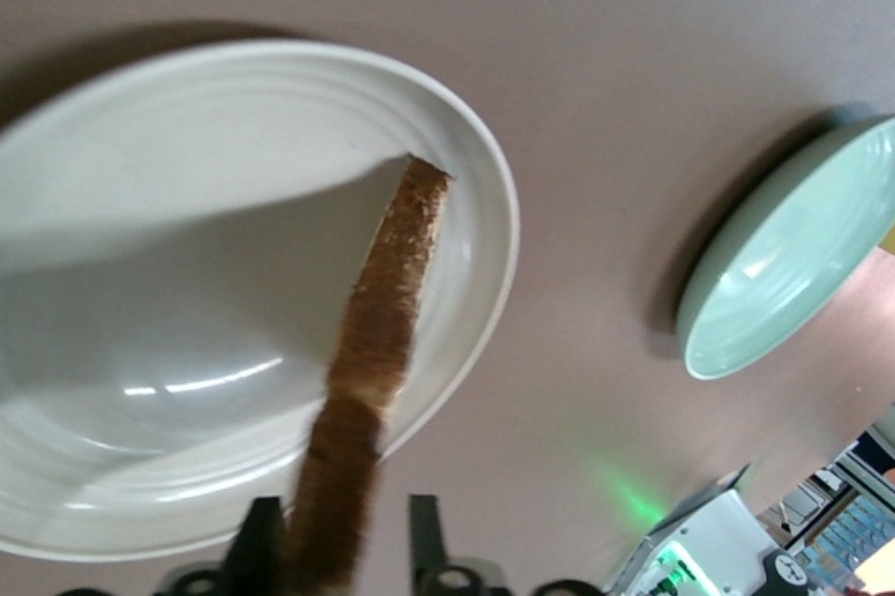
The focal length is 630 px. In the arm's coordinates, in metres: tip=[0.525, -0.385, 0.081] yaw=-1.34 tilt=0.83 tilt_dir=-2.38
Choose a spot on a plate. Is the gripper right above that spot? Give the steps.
Plate: at (106, 312)
Spot straight below the gripper: (242, 338)
Gap right in the picture ~ -0.035 m
Gap up in the picture ~ 0.031 m
Picture right, in the arm's axes = (cos(yaw), sin(yaw)) = (cos(-1.34), sin(-1.34)) = (0.229, -0.973)
Picture up, in the arm's axes = (-sin(yaw), cos(yaw)) = (0.973, 0.229)
Move = gap right * picture right + gap up * picture up = -0.035 * (0.229, -0.973) + 0.031 * (0.973, 0.229) = (0.022, 0.041) m
Target = tip + move = (0.525, -0.385) + (0.022, 0.041) = (0.547, -0.344) m
Length of the move = sqrt(0.022**2 + 0.041**2) = 0.047 m
Lined up (within 0.02 m)? 0.047 >= 0.02, so no
